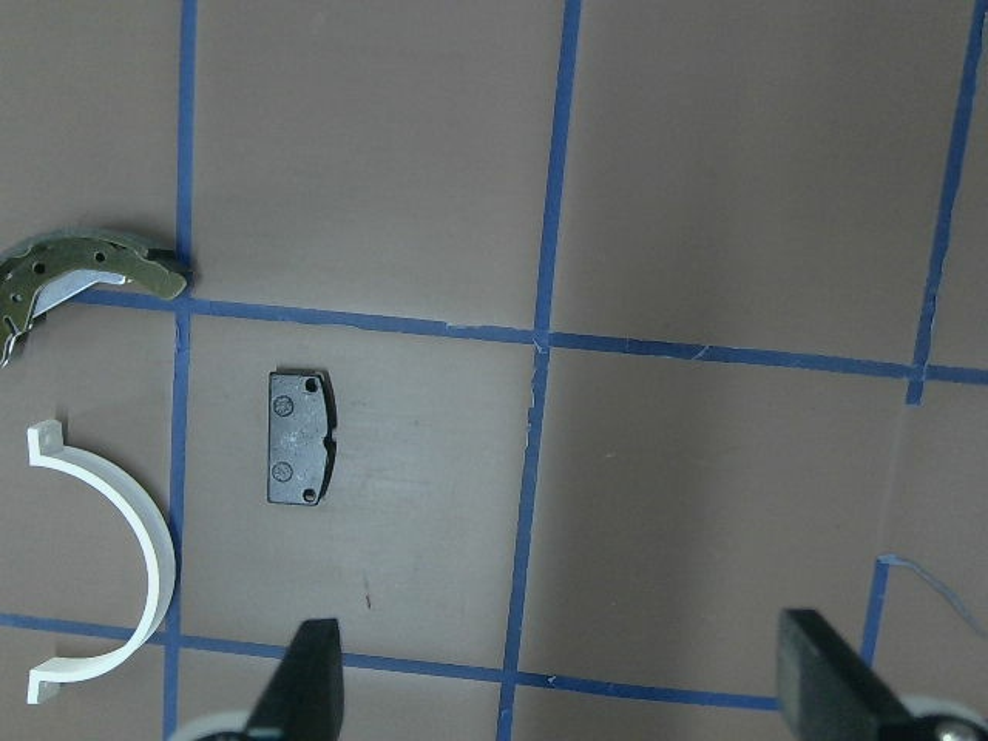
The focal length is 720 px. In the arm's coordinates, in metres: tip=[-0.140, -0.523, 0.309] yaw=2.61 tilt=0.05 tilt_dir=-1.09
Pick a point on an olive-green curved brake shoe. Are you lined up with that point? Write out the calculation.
Olive-green curved brake shoe: pixel (53, 266)
Where the gripper would land: (539, 417)
Offset right in the picture ≈ -0.310 m
Offset up in the picture ≈ 0.107 m
Picture right, in the arm's axes = (cos(yaw), sin(yaw)) = (cos(2.61), sin(2.61)) = (-0.862, 0.507)
Picture up, in the arm's axes = (-sin(yaw), cos(yaw)) = (-0.507, -0.862)
Move = offset right * picture right + offset up * picture up = -0.310 * (-0.862, 0.507) + 0.107 * (-0.507, -0.862) = (0.213, -0.249) m
New position = tip + move = (-0.140, -0.523) + (0.213, -0.249) = (0.073, -0.772) m
Length of the move = sqrt(0.213^2 + (-0.249)^2) = 0.328 m
Lined up (within 0.02 m)? 0.328 >= 0.02, so no
